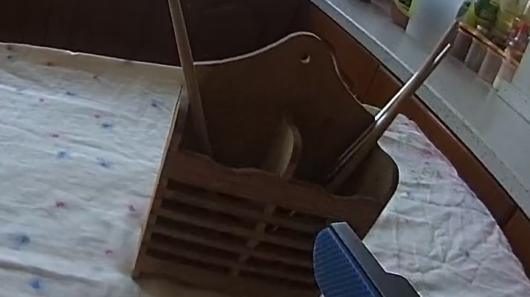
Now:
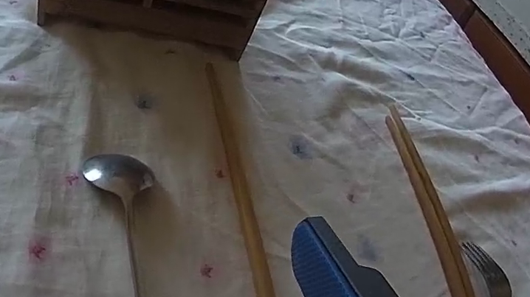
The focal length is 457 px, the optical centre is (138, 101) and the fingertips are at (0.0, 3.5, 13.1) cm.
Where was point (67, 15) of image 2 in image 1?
[160, 274]
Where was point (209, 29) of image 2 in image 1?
[284, 292]
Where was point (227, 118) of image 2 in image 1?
out of view
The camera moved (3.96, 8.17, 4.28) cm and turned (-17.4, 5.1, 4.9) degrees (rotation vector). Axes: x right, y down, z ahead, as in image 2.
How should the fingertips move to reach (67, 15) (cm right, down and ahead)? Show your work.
Match in image 1: (160, 274)
Lens distortion: too large to triangulate
Depth ≈ 29.3 cm
Right of the camera ≈ -4.6 cm
Down from the camera ≈ -5.7 cm
Offset = (right, down, depth) - fingertips = (-4.6, -5.7, 29.3) - (0.0, 3.5, 13.1) = (-4.6, -9.2, 16.2) cm
Between the fingers? no
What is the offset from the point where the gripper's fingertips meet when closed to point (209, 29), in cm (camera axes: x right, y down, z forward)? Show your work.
Match in image 1: (284, 292)
Lens distortion: too large to triangulate
Depth ≈ 29.5 cm
Right of the camera ≈ 4.7 cm
Down from the camera ≈ -4.8 cm
Offset = (right, down, depth) - fingertips = (4.7, -4.8, 29.5) - (0.0, 3.5, 13.1) = (4.7, -8.3, 16.4) cm
Between the fingers? no
